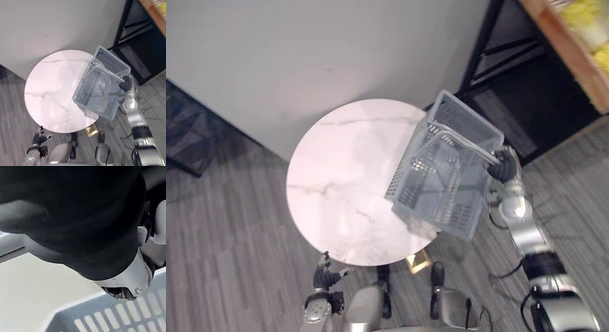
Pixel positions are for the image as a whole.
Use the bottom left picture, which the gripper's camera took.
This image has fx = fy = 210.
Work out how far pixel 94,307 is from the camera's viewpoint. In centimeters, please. ~30.0 centimeters
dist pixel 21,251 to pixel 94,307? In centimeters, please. ~20.2 centimeters
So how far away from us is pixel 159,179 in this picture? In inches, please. ~3.2 inches
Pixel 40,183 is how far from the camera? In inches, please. ~2.1 inches
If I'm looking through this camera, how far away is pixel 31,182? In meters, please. ~0.054 meters
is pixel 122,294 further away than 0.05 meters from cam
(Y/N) Y
